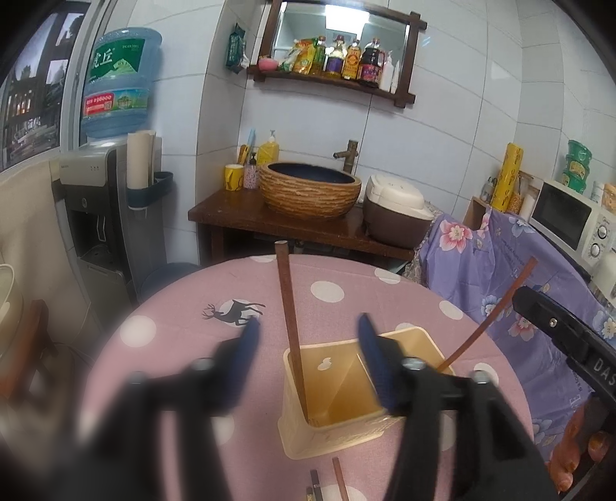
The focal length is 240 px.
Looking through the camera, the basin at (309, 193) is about 70.8 centimeters away.
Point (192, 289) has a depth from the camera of 41.7 centimeters.
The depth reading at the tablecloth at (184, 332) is 33.1 centimeters.
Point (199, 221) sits 73.8 centimeters from the camera.
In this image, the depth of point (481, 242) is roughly 72.7 centimeters.
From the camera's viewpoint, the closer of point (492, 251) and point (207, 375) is point (207, 375).
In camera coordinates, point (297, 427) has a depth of 14.0 centimeters.
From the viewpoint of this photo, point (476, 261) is 71.1 centimeters away.
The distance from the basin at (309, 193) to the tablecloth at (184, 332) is 53.4 centimeters.
